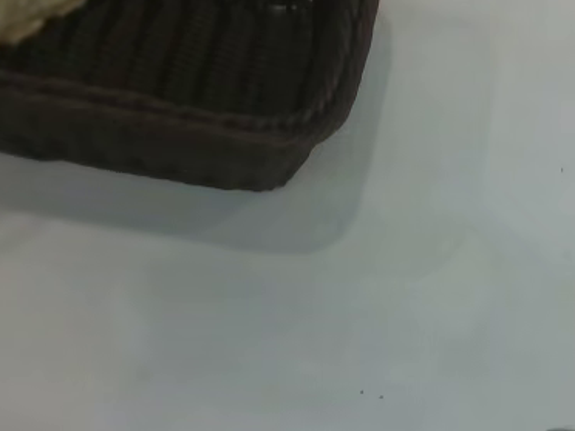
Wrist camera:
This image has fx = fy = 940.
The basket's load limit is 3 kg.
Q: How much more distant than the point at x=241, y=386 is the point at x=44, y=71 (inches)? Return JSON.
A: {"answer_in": 4.2}
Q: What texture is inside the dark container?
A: It has a ribbed, woven texture.
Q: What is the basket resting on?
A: The basket is on a pale, whitish surface.
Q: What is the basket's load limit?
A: The basket's load limit is 3 kg.
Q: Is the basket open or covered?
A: Open at the top
